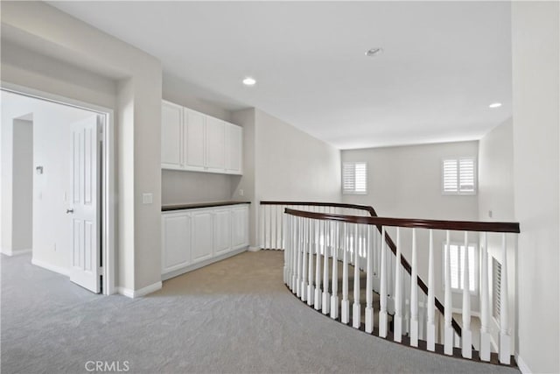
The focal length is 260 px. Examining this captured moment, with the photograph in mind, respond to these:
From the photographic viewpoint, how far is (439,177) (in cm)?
840

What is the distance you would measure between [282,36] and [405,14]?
1.13 m

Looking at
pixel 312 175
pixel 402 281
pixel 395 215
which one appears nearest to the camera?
pixel 402 281

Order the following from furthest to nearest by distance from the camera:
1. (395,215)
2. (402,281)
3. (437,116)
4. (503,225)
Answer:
(395,215) → (437,116) → (402,281) → (503,225)

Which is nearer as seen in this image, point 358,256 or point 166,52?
point 358,256

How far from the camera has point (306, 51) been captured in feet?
9.68

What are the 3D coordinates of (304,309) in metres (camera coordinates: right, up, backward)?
(0.24, -1.23, -2.64)

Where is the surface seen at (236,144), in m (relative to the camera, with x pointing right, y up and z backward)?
(-0.82, 0.82, -5.01)

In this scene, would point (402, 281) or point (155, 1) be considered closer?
point (155, 1)

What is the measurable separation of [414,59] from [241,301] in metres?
3.37

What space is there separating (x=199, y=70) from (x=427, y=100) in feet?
12.1

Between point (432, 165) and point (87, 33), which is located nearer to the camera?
point (87, 33)

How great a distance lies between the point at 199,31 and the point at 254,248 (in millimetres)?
3625

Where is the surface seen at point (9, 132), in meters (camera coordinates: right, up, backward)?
(-4.97, 1.00, -4.84)

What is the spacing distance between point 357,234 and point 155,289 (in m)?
2.43

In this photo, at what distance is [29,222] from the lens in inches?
195

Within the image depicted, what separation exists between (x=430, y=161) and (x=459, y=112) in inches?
145

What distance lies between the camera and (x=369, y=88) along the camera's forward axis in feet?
13.1

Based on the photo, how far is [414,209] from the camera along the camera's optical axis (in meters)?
8.75

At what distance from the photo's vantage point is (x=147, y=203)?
3068 millimetres

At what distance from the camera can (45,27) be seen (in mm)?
2195

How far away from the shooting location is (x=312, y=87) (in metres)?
3.96

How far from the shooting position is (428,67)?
3.30 metres
